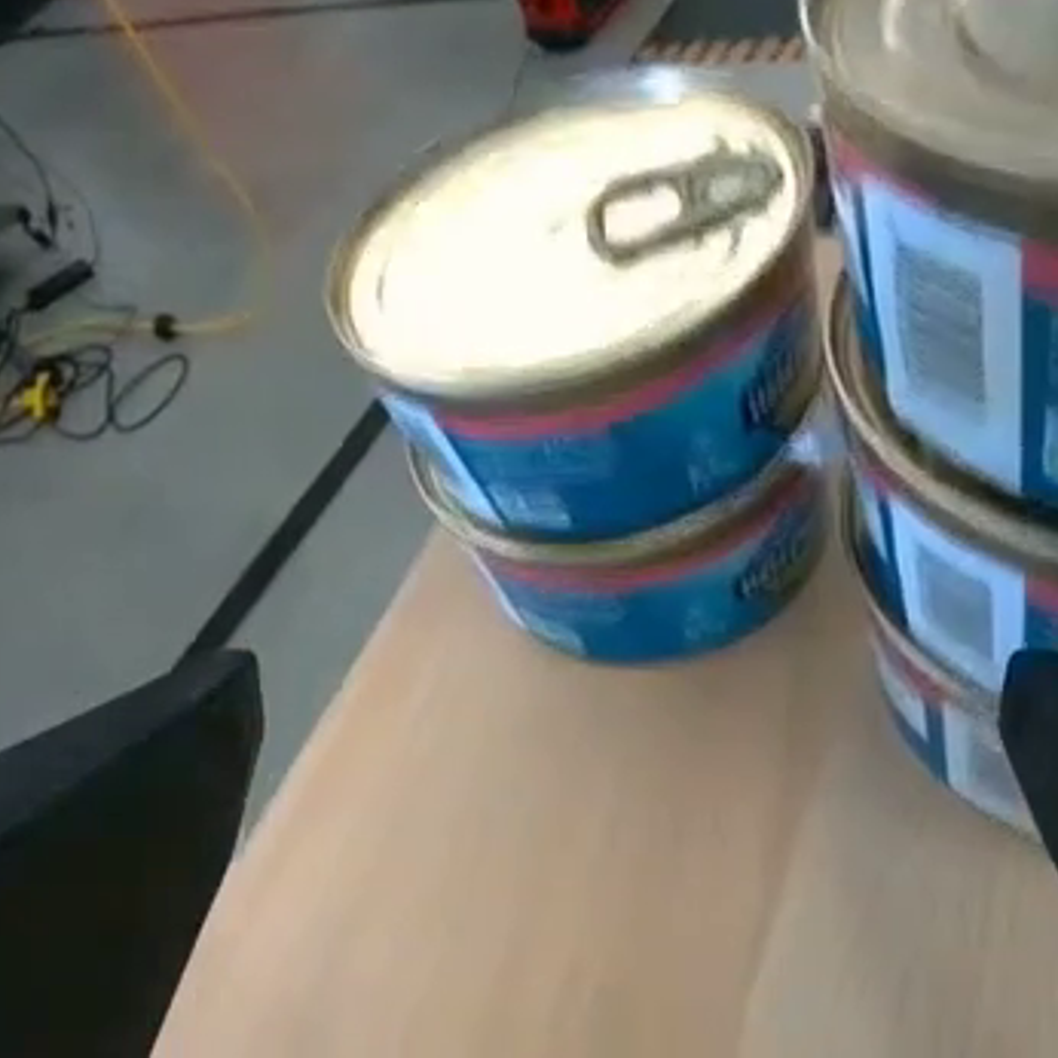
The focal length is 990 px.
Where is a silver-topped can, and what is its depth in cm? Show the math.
Pixel: (570, 288)
Endpoints: (383, 390), (809, 248)
Size in pixels = sqrt((809 - 383)^2 + (390 - 248)^2) = 449 px
Physical size ≈ 7.1 cm
Depth = focal length * physical size / size in pixels = 990 * 7.1 / 449 = 15.7 cm
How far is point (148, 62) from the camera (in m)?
3.467
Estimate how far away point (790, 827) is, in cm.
17.6
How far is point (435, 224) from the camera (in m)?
0.180
